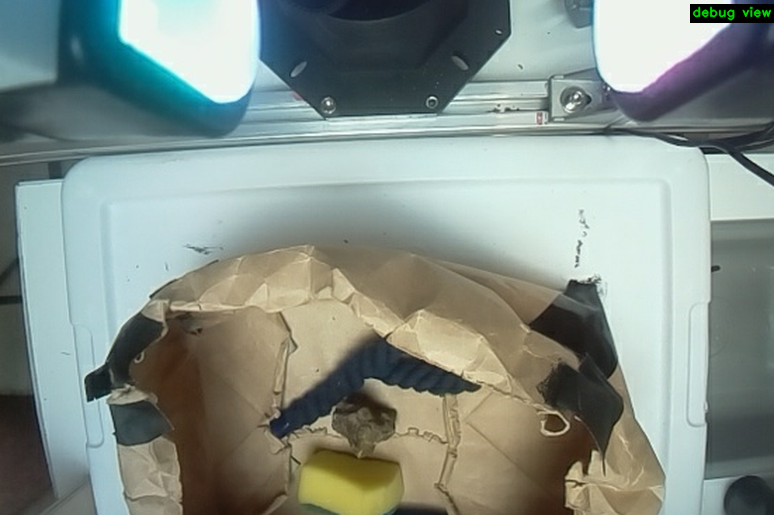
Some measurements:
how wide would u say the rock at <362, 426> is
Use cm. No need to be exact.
3 cm

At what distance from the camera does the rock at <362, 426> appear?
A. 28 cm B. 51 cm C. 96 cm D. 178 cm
A

